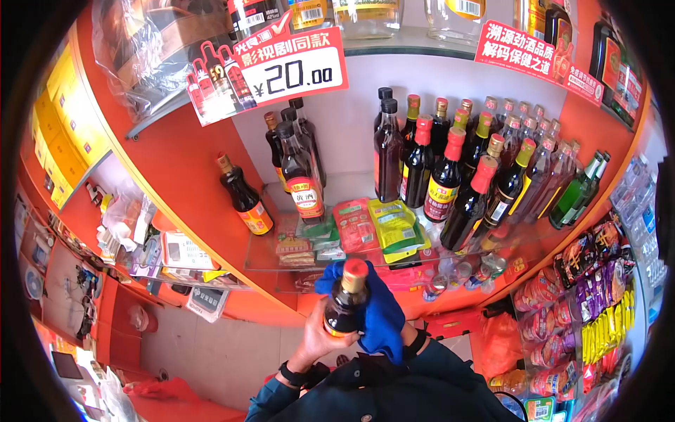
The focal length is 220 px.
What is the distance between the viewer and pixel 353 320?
0.30 meters

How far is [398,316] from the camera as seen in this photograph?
11.80 inches

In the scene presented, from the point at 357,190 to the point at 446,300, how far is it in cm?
72.1

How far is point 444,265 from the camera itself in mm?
698

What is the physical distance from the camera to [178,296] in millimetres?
1009

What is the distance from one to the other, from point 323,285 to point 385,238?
1.124 ft

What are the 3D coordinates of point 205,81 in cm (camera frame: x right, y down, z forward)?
(-12.8, -11.9, 14.1)

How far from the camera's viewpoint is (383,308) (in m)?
0.29

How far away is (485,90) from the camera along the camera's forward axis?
1.355 feet

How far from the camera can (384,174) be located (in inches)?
18.98

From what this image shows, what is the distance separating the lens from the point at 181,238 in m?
0.46

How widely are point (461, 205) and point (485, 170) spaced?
3.69 inches

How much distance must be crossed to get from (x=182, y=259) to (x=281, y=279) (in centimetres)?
33.5

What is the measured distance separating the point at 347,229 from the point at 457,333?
0.91m

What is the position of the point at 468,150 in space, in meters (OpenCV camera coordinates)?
(0.285, -0.139, 0.421)

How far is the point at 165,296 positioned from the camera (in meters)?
0.90

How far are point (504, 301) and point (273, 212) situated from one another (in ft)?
4.06

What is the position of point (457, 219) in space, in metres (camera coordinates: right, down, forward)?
(0.216, 0.015, 0.371)
